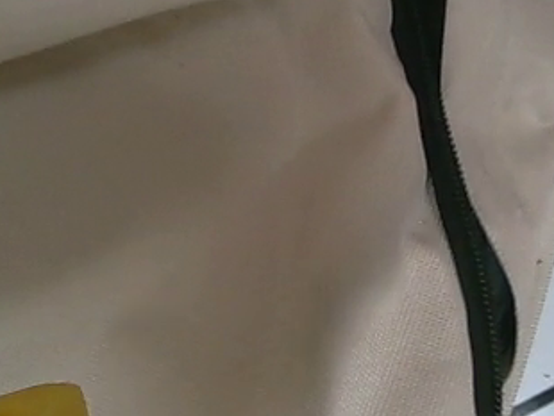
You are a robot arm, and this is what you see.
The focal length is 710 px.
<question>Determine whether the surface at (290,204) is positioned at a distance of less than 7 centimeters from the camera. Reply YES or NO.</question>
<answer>NO.</answer>
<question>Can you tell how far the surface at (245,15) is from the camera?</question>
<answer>About 16.9 centimeters.</answer>
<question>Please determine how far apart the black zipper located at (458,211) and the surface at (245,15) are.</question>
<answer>About 7.0 centimeters.</answer>
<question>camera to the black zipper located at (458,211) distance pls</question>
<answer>About 16.8 centimeters.</answer>
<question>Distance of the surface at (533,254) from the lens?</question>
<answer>About 18.7 centimeters.</answer>
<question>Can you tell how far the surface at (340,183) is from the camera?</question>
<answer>About 16.8 centimeters.</answer>
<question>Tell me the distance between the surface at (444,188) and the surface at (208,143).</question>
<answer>About 5.7 centimeters.</answer>
